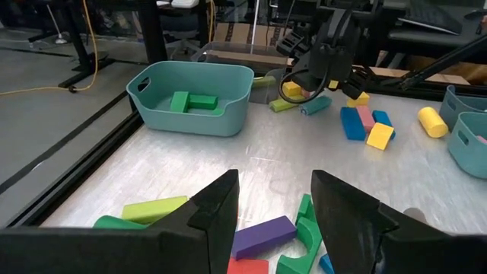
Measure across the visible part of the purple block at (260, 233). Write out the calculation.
Real size: about 2.6 cm
Opposite edges: (257, 225), (266, 248)
Size in the image = sqrt((266 - 257)^2 + (248 - 225)^2) = 25 px
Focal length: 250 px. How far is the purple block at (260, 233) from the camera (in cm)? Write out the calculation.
Depth = focal length * real size / size in the image = 250 * 2.6 / 25 = 26.0 cm
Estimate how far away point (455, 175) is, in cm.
36.4
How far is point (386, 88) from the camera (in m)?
0.55
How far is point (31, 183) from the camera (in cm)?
144.7
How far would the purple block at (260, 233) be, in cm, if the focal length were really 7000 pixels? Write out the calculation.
Depth = focal length * real size / size in the image = 7000 * 2.6 / 25 = 728.0 cm
